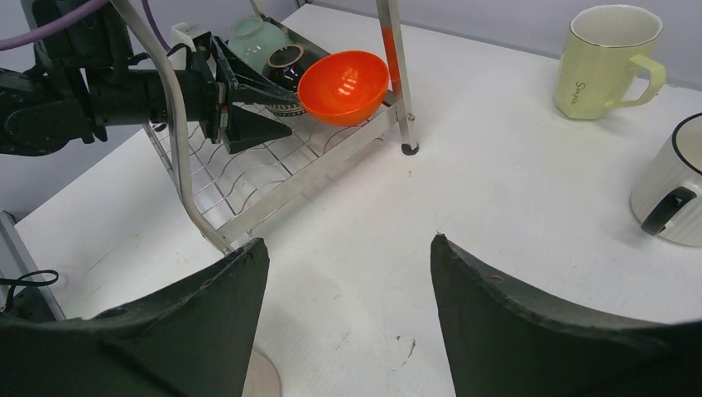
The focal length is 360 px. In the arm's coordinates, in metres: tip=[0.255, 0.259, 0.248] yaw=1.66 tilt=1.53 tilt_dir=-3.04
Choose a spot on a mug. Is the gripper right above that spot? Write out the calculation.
Mug: at (615, 31)
Spot straight below the gripper: (405, 367)
Gap right in the image ≈ 0.273 m
Gap up in the image ≈ 0.317 m
Image right, in the arm's axes = (cos(yaw), sin(yaw)) = (cos(1.66), sin(1.66)) = (-0.089, 0.996)
Image up, in the arm's axes = (-sin(yaw), cos(yaw)) = (-0.996, -0.089)
Move = gap right × image right + gap up × image up = 0.273 × (-0.089, 0.996) + 0.317 × (-0.996, -0.089) = (-0.340, 0.244) m
Goal = tip + move = (0.255, 0.259) + (-0.340, 0.244) = (-0.085, 0.503) m
Length of the move = √((-0.340)² + 0.244²) = 0.418 m
Lined up (within 0.02 m)? 0.418 ≥ 0.02, so no
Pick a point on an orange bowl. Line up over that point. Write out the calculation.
Orange bowl: at (342, 87)
Spot straight below the gripper: (405, 367)
Gap right in the image ≈ -0.040 m
Gap up in the image ≈ 0.297 m
Image right, in the arm's axes = (cos(yaw), sin(yaw)) = (cos(1.66), sin(1.66)) = (-0.089, 0.996)
Image up, in the arm's axes = (-sin(yaw), cos(yaw)) = (-0.996, -0.089)
Move = gap right × image right + gap up × image up = -0.040 × (-0.089, 0.996) + 0.297 × (-0.996, -0.089) = (-0.292, -0.066) m
Goal = tip + move = (0.255, 0.259) + (-0.292, -0.066) = (-0.037, 0.193) m
Length of the move = √((-0.292)² + (-0.066)²) = 0.299 m
Already lined up (within 0.02 m)? 0.299 ≥ 0.02, so no
